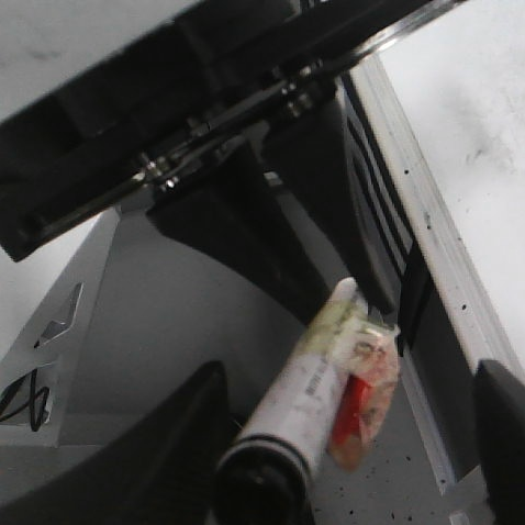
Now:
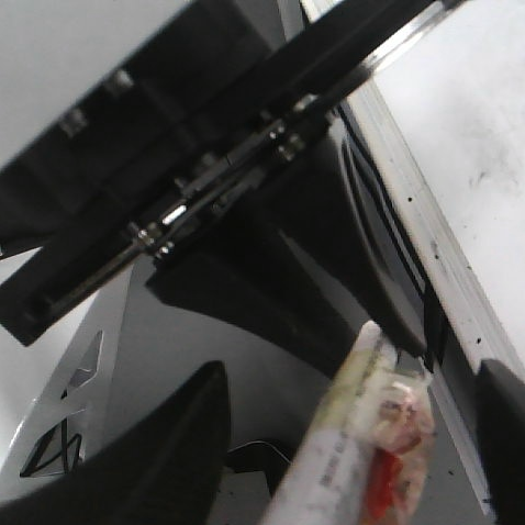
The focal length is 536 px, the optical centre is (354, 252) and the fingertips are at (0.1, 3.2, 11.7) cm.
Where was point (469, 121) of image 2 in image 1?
[471, 100]
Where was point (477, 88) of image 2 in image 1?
[480, 71]
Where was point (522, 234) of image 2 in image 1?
[513, 209]
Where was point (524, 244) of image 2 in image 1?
[514, 218]
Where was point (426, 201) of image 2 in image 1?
[422, 174]
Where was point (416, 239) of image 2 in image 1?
[410, 210]
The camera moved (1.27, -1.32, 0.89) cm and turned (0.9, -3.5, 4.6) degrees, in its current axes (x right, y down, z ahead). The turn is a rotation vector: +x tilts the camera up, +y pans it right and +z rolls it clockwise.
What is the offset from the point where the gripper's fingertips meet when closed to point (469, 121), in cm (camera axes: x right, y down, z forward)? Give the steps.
Same point in image 1: (471, 100)
Lens distortion: small
Without the rotation = (471, 100) rotated by (-0.9, 3.5, -4.6) degrees = (493, 97)
Disparity in x = 493 - 469 = 24 px
Pixels from centre = 493 - 354 = 139 px
Depth = (focal length × move right - pixels from centre × move ahead) / disparity = (536 × 1.27 - 139 × 0.89) / 24 = (680.72 - 123.71) / 24 = 557.01 / 24 = 23.2 cm
Right of the camera = (x - centre x) × depth / focal length = (469 - 354) × 23.2 / 536 = 5.0 cm
Down from the camera = (y - centre y) × depth / focal length = (121 - 252) × 23.2 / 536 = -5.7 cm
Offset = (right, down, depth) - fingertips = (5.0, -5.7, 23.2) - (0.1, 3.2, 11.7) = (4.9, -8.9, 11.5) cm
Between the fingers? no
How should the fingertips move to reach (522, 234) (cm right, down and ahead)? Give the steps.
Same point in image 1: (513, 209)
Lens distortion: small
Without the rotation = (513, 209) rotated by (-0.9, 3.5, -4.6) degrees = (545, 203)
Disparity in y = 203 - 234 = -31 px
Pixels from centre = 203 - 252 = -49 px
Depth = (focal length × move down - pixels from centre × move ahead) / disparity = (536 × (-1.32) - (-49) × 0.89) / (-31) = (-707.52 - (-43.61)) / (-31) = -663.91 / (-31) = 21.4 cm
Right of the camera = (x - centre x) × depth / focal length = (522 - 354) × 21.4 / 536 = 6.7 cm
Down from the camera = (y - centre y) × depth / focal length = (234 - 252) × 21.4 / 536 = -0.7 cm
Offset = (right, down, depth) - fingertips = (6.7, -0.7, 21.4) - (0.1, 3.2, 11.7) = (6.6, -3.9, 9.7) cm
Between the fingers? no
